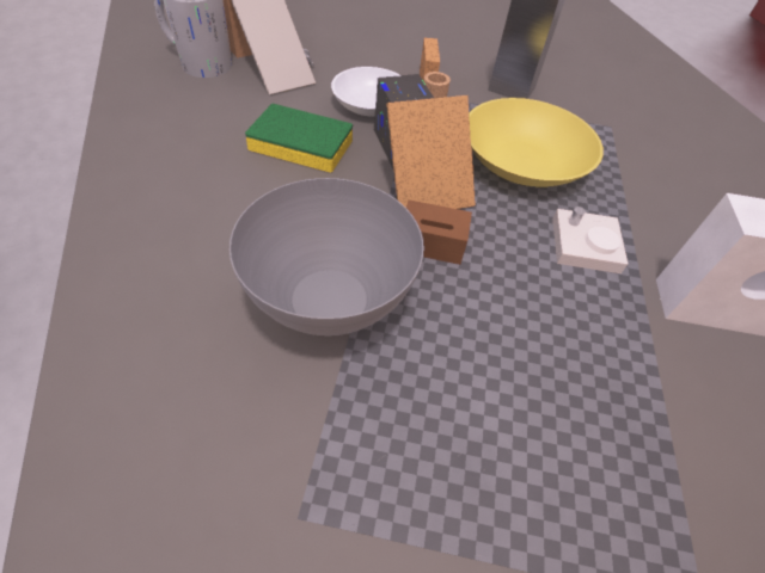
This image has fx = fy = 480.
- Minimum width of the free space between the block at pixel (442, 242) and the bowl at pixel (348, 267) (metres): 0.028 m
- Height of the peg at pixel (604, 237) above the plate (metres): 0.007 m
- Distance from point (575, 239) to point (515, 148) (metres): 0.166 m
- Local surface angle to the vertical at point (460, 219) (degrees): 90 deg
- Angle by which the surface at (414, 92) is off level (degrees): 0 deg
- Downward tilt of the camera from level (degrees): 51 deg
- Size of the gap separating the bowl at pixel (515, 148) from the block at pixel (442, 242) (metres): 0.076 m
